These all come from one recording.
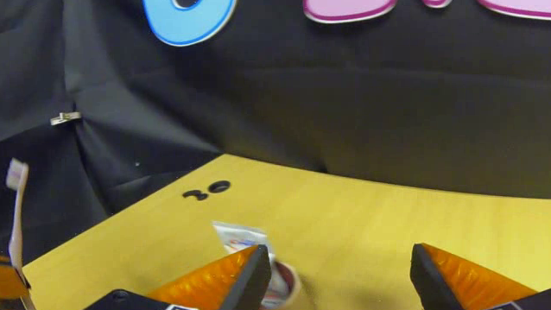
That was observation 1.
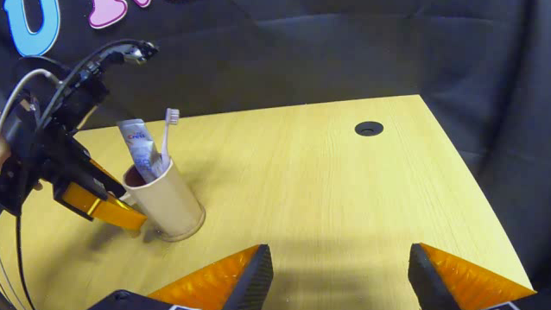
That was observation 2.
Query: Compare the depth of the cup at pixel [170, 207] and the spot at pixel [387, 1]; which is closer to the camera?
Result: cup at pixel [170, 207]
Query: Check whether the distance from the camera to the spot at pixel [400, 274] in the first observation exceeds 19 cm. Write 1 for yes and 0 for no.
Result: 1
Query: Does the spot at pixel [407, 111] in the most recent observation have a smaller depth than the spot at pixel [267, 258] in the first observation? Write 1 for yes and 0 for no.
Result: 0
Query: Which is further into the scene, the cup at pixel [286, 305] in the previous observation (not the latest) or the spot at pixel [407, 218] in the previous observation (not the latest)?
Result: spot at pixel [407, 218] in the previous observation (not the latest)
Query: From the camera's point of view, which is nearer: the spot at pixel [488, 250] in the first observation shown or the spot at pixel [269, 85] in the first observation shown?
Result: spot at pixel [488, 250] in the first observation shown
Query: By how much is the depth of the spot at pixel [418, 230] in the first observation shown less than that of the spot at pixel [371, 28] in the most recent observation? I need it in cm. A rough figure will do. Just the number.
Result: 11
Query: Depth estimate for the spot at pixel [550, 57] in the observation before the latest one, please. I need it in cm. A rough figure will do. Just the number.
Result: 18
